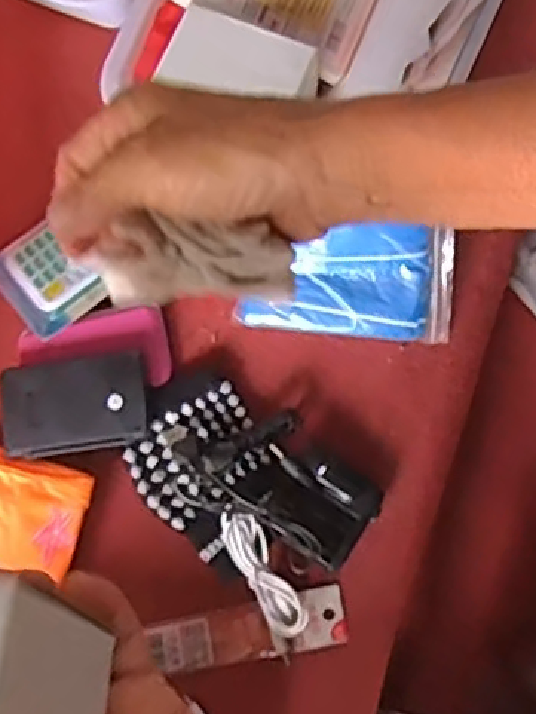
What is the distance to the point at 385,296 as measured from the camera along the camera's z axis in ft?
1.855

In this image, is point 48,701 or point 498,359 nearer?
point 48,701

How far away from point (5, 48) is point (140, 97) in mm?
399

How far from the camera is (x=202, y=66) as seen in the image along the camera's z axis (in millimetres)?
543

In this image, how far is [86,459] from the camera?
0.574m

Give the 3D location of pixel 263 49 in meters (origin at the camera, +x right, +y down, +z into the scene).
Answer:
(-0.003, -0.206, 0.542)

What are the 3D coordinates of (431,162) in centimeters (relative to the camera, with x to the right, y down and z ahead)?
(5.9, -7.0, 28.8)

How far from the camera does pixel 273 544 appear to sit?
54.4 cm

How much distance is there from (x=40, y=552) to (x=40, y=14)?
0.407m

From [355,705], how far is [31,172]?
1.509ft

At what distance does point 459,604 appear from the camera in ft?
2.273

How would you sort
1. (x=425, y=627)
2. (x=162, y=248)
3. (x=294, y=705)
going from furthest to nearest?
(x=425, y=627), (x=294, y=705), (x=162, y=248)

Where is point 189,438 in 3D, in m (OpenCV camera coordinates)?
(-0.052, 0.055, 0.569)

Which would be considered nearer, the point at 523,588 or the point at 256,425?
the point at 256,425

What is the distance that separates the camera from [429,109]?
0.926 feet

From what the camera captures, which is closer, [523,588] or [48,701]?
[48,701]

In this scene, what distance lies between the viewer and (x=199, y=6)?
1.832 feet

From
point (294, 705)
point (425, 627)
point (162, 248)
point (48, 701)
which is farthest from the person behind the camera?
point (425, 627)

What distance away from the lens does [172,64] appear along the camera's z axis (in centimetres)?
54.8

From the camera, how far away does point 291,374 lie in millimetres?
566

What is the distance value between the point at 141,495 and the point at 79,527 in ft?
0.145

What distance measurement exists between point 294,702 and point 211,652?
6.2 centimetres

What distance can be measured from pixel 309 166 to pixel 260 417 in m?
0.302
